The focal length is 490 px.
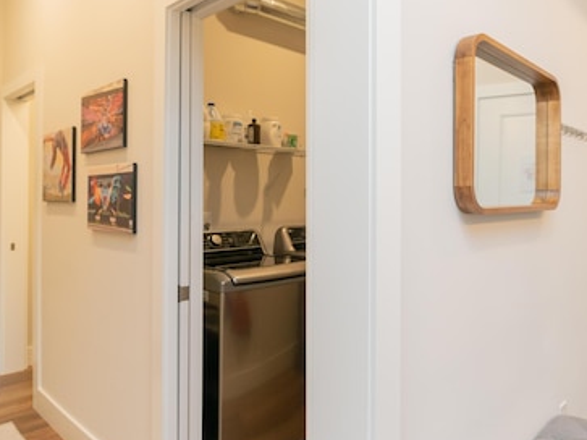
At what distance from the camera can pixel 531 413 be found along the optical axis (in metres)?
1.79

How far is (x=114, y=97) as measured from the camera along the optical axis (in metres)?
2.34

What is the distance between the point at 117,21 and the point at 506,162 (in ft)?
6.23

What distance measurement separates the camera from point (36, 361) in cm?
329

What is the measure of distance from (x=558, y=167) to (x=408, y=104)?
0.99 meters

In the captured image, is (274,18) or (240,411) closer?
(240,411)

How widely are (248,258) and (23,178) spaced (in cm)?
228

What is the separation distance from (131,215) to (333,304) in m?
1.35

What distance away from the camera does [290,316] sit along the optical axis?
8.30 feet

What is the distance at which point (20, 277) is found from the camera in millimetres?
4159

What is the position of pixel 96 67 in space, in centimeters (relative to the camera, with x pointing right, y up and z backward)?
(-98, 78, -255)

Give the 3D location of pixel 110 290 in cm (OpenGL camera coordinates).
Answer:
(-84, -32, -247)

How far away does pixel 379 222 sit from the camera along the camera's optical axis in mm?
1062

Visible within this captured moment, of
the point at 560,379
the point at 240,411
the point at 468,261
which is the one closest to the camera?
the point at 468,261

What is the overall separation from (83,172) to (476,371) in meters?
2.17

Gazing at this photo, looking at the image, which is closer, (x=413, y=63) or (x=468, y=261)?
(x=413, y=63)

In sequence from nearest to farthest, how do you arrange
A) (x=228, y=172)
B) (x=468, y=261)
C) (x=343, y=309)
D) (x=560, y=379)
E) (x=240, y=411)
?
(x=343, y=309), (x=468, y=261), (x=560, y=379), (x=240, y=411), (x=228, y=172)

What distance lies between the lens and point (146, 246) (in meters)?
2.16

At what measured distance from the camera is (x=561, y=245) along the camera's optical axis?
79.5 inches

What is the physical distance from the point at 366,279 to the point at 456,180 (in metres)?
0.44

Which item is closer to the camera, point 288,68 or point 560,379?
point 560,379

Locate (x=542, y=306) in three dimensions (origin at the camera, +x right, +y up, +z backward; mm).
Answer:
(1002, -346, -1864)

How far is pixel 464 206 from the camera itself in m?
1.32
